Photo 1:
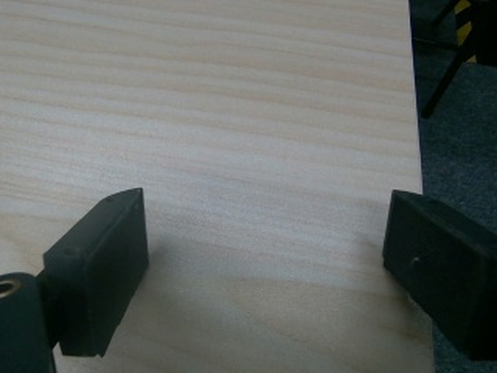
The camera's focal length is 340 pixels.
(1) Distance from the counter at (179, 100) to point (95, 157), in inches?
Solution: 1.6 in
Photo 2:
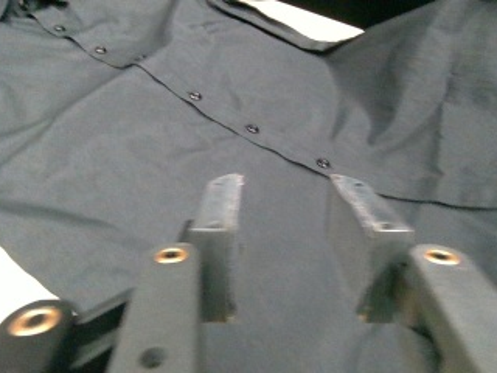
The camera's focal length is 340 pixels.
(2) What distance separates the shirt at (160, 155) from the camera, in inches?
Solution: 11.2 in
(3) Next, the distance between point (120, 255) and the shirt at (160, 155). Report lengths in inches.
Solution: 3.7 in
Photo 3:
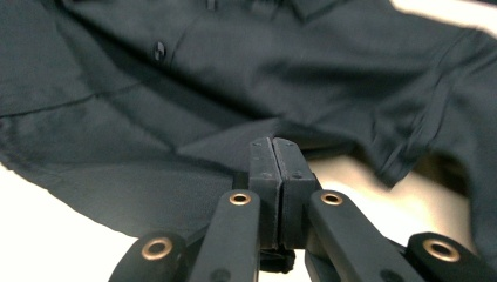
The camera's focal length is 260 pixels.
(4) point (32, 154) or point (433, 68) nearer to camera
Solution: point (32, 154)
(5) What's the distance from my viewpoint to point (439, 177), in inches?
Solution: 7.0 in
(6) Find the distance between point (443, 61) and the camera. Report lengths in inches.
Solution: 9.6 in
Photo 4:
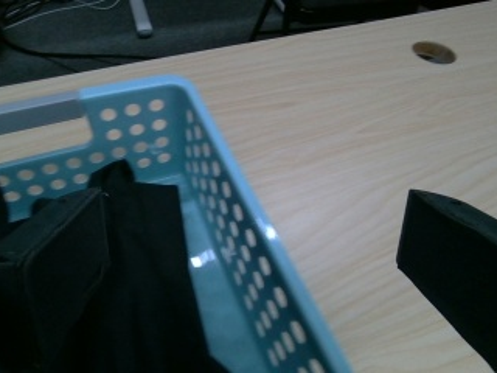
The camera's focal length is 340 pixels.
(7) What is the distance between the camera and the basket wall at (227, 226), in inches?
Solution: 7.5 in
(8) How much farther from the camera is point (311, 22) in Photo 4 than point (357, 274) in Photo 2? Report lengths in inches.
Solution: 36.0 in
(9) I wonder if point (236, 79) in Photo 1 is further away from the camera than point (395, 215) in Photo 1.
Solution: yes
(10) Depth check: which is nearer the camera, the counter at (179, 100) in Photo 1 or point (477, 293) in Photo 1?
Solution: point (477, 293) in Photo 1
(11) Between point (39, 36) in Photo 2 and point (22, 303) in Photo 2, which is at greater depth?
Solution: point (39, 36) in Photo 2
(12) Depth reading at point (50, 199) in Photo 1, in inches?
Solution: 4.4 in
